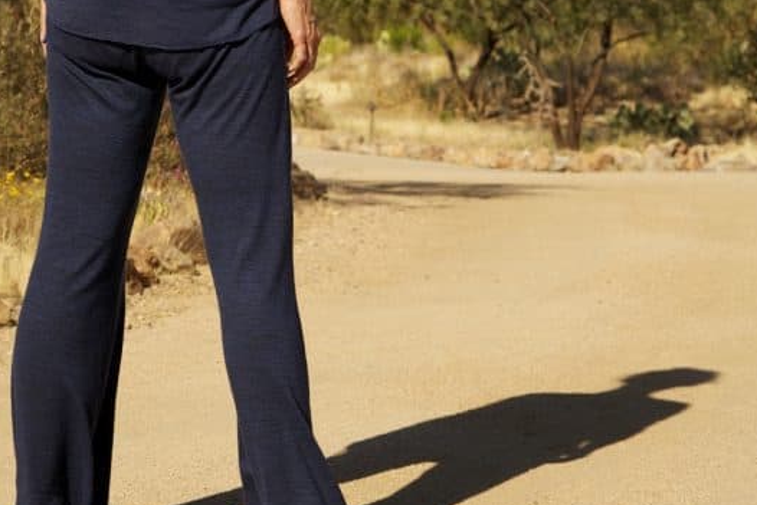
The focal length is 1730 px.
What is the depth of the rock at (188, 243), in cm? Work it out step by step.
Endpoints: (193, 220), (193, 266)
Physical span ~ 24.5 cm
Apparent span = 266 - 220 = 46 px
Distance = focal length * physical span / apparent span = 1730 * 24.5 / 46 = 921.4 cm
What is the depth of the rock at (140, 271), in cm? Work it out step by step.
Endpoints: (140, 250), (140, 293)
Physical span ~ 21.3 cm
Apparent span = 293 - 250 = 43 px
Distance = focal length * physical span / apparent span = 1730 * 21.3 / 43 = 857.0 cm
